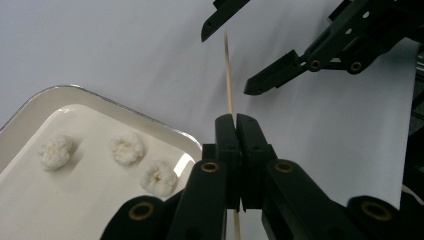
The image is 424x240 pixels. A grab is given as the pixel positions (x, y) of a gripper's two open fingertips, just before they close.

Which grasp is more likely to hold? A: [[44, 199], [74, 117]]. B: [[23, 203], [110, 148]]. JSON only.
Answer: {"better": "A", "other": "slips"}

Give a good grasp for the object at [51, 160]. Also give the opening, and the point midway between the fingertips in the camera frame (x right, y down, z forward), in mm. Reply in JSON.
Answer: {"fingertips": [[38, 187], [79, 126]], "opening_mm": 49, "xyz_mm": [-113, 26, 160]}

